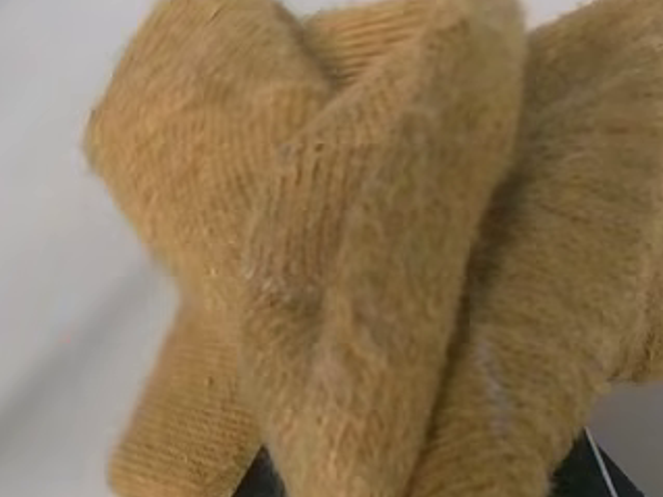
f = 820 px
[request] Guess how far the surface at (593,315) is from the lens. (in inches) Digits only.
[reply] 2.5
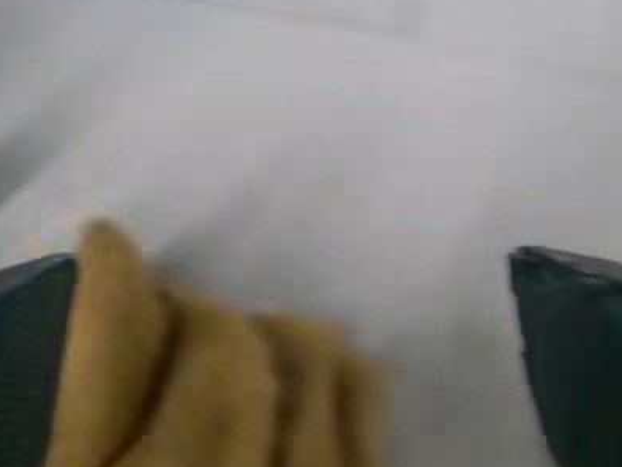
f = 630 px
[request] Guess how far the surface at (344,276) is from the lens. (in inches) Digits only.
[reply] 7.3
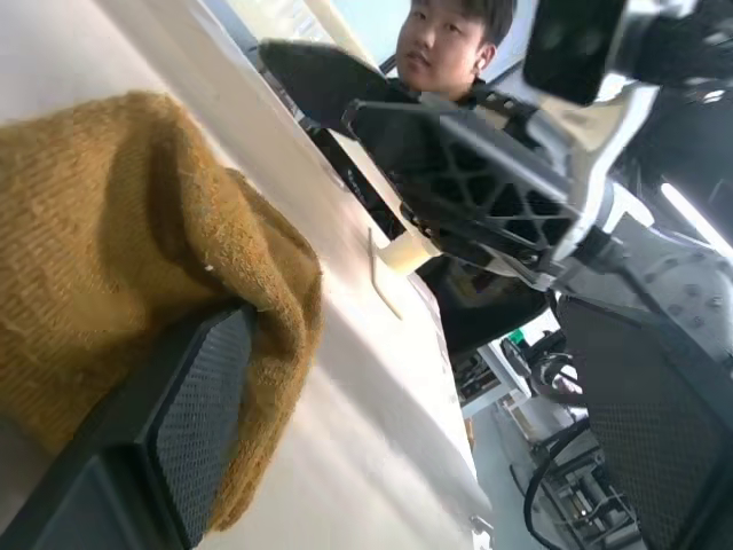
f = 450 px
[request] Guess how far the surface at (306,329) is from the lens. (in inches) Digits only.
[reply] 4.6
